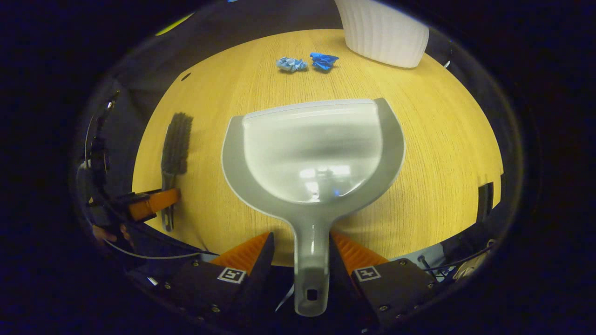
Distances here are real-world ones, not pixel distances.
### how far is it pixel column 262, row 64 to pixel column 274, row 74
Roughly 7.2 cm.

### closest to cam between pixel column 292, row 198 and pixel column 274, row 74?
Pixel column 292, row 198.

### Let me know the depth of pixel column 193, row 241.
Roughly 18.6 cm.

### For pixel column 277, row 84 and pixel column 283, row 244, which is farther from the camera?
Pixel column 277, row 84.

### Give me the depth of pixel column 262, row 64.
Roughly 24.3 cm.

### From where this photo was taken, how far away is pixel column 196, row 197?
Roughly 19.9 cm.

### how far pixel column 292, row 198 from pixel column 283, row 244
Roughly 6.5 cm.

### distance pixel column 193, row 241 and pixel column 196, row 197
Roughly 9.7 cm.

